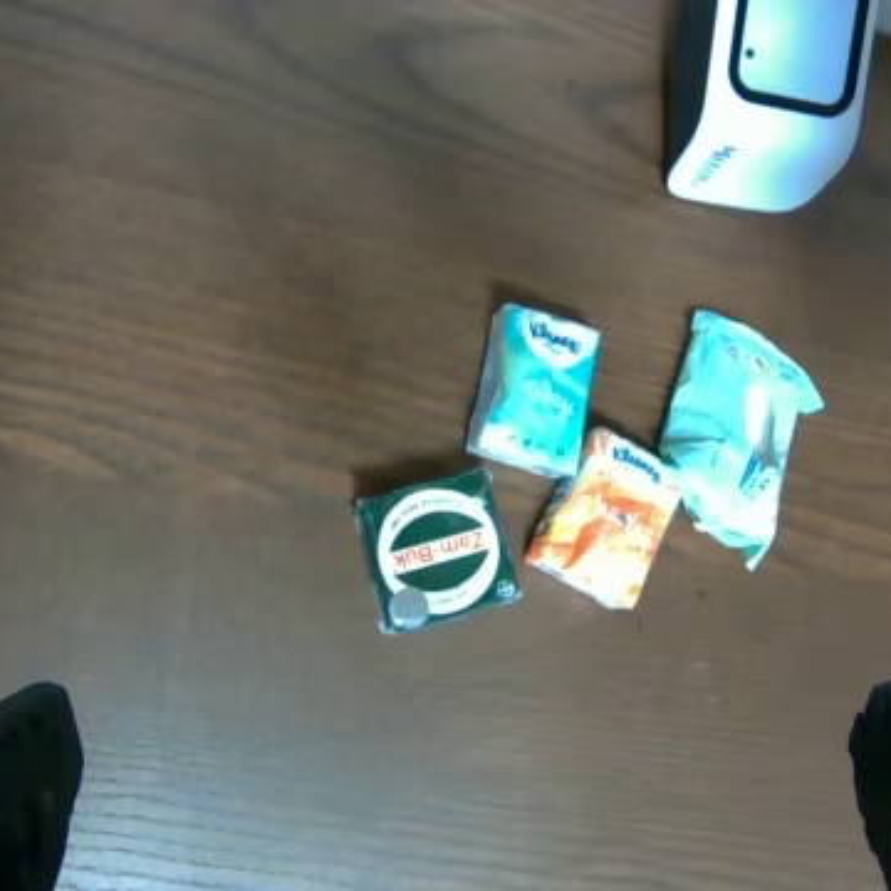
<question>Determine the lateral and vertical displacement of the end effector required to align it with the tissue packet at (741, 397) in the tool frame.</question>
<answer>5.5 inches right and 3.2 inches down</answer>
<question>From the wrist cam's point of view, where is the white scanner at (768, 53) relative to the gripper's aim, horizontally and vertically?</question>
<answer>6.1 inches right and 2.9 inches up</answer>
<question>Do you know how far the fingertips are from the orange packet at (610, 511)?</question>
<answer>11.4 inches</answer>
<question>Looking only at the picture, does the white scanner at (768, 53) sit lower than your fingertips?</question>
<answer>no</answer>
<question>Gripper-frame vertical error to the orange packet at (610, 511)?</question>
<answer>4.7 inches down</answer>
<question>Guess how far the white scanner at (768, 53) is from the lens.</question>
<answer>15.7 inches</answer>
